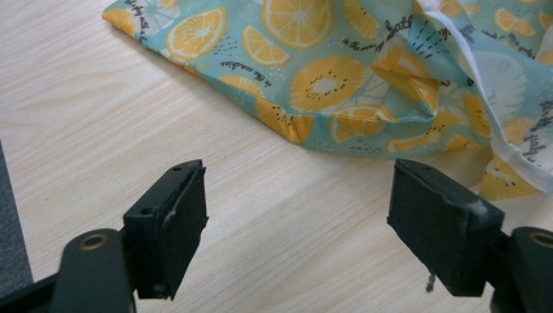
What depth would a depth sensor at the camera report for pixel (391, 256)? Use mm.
146 millimeters
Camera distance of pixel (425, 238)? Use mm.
80 millimeters
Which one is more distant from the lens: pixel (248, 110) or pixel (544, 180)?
pixel (248, 110)
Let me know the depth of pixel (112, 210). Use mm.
160 millimeters
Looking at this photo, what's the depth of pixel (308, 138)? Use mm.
164 millimeters
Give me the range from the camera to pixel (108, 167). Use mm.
170 millimeters
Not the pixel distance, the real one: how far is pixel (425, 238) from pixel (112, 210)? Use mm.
157 millimeters
